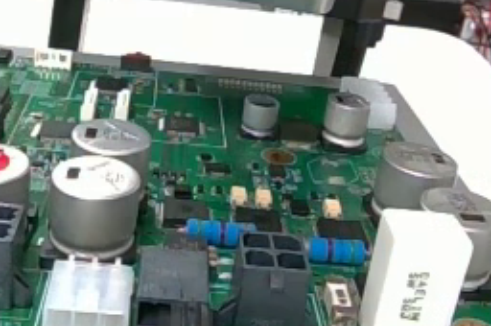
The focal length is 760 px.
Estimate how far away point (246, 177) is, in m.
0.201
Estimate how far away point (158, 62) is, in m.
0.273
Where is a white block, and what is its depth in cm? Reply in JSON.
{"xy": [415, 277], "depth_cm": 13.4}
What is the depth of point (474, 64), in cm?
83.0
